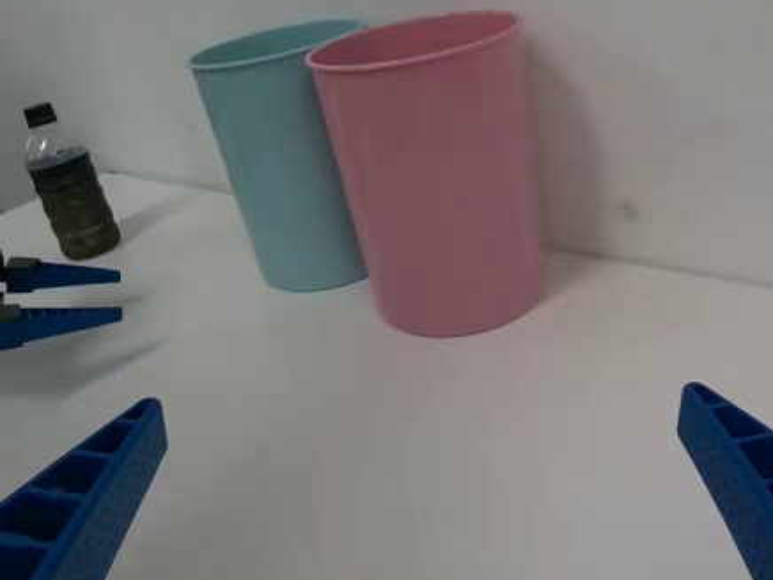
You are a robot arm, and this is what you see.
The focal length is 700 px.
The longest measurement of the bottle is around 18.4 centimetres.
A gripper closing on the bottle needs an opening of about 7.3 centimetres.
